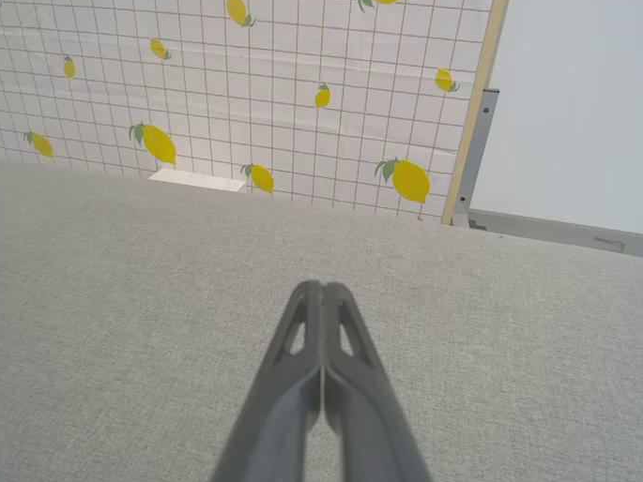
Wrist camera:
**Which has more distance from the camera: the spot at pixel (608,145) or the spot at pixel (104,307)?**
That's the spot at pixel (608,145).

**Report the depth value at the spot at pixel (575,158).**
I'd estimate 1.021 m.

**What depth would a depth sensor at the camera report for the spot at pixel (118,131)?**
Roughly 1.094 m from the viewpoint.

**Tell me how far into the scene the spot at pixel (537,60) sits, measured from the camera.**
About 0.942 m.

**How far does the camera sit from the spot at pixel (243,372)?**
Approximately 0.301 m.

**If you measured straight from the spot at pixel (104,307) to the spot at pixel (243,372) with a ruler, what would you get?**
~0.125 m

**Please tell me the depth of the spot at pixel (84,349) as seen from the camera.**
The depth is 0.307 m.

